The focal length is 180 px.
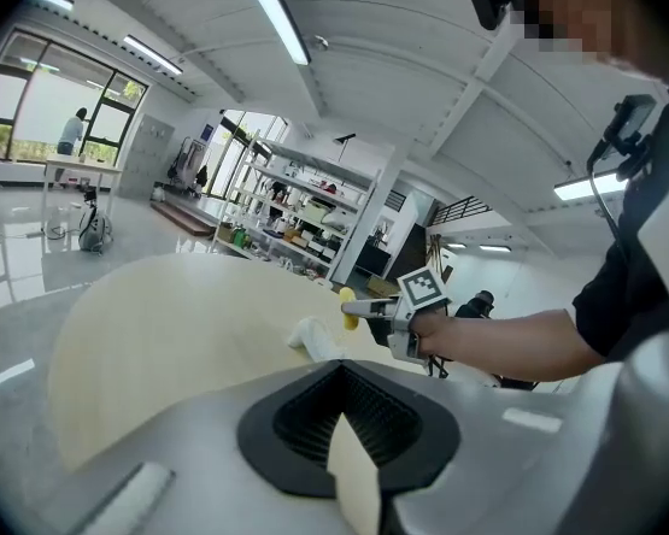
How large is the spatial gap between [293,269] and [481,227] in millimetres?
4319

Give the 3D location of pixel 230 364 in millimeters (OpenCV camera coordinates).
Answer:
(-197, 183, 293)

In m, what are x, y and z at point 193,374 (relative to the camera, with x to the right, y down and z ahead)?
(-0.236, 0.176, 0.232)

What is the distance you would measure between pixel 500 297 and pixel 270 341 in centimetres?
538.4

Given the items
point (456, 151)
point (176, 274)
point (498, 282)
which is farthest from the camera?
point (498, 282)

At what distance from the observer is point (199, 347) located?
28.8 centimetres

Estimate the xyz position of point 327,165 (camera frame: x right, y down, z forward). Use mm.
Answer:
(-108, -1513, 2518)

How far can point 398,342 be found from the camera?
29.6 centimetres

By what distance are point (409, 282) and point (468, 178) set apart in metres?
3.341

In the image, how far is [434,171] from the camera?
8.491ft

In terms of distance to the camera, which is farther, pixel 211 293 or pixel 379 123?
pixel 379 123

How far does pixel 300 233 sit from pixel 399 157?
2.000m

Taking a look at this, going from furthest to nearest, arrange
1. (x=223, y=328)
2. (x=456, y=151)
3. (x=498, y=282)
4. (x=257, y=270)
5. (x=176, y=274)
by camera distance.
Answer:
1. (x=498, y=282)
2. (x=456, y=151)
3. (x=257, y=270)
4. (x=176, y=274)
5. (x=223, y=328)

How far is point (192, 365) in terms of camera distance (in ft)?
0.803

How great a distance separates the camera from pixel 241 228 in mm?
2926

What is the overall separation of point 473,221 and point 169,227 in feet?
22.445

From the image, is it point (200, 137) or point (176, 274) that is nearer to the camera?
point (176, 274)

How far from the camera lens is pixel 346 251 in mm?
2965

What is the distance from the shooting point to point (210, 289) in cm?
47.9

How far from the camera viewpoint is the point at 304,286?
887 millimetres

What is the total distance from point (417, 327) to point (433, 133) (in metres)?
3.074

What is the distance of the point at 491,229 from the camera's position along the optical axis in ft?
10.853

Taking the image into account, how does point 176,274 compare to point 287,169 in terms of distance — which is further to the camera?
point 287,169
